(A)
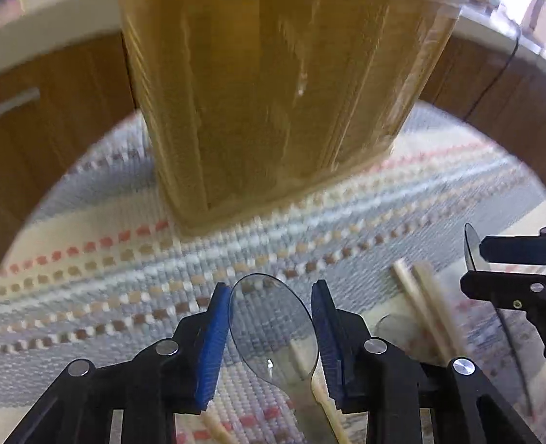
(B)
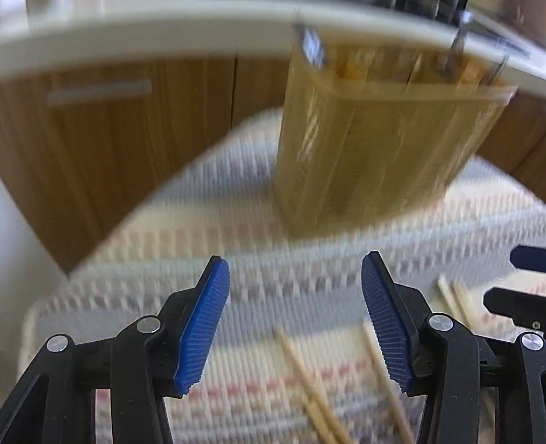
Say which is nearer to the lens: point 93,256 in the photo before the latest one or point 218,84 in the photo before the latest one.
point 218,84 in the photo before the latest one
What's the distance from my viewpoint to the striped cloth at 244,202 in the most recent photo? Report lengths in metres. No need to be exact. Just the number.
0.29
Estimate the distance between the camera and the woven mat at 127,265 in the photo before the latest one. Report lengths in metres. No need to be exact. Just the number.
0.16
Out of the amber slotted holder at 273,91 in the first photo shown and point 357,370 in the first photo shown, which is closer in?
point 357,370 in the first photo shown
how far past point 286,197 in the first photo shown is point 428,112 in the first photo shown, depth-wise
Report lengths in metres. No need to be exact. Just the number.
0.09
